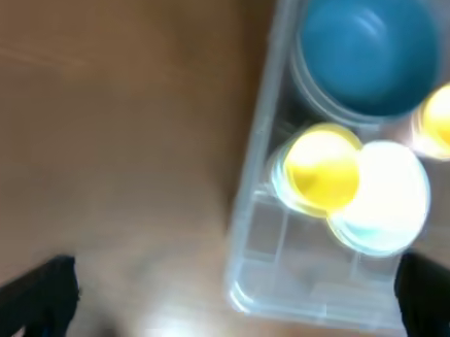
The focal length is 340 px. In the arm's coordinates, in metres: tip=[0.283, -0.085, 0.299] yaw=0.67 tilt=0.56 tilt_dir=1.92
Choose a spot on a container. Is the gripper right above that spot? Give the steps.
Container: at (252, 181)
Where the gripper would land: (178, 198)
Gap right in the picture ≈ 0.092 m
Gap up in the picture ≈ 0.021 m
Picture right, in the arm's axes = (cos(yaw), sin(yaw)) = (cos(0.67), sin(0.67)) = (0.784, 0.621)
Picture up, in the arm's axes = (-sin(yaw), cos(yaw)) = (-0.621, 0.784)
Move = gap right × picture right + gap up × picture up = 0.092 × (0.784, 0.621) + 0.021 × (-0.621, 0.784) = (0.059, 0.074) m
New position = tip + move = (0.283, -0.085) + (0.059, 0.074) = (0.342, -0.011) m
Length of the move = √(0.059² + 0.074²) = 0.095 m
Lined up (within 0.02 m)? 0.095 ≥ 0.02, so no
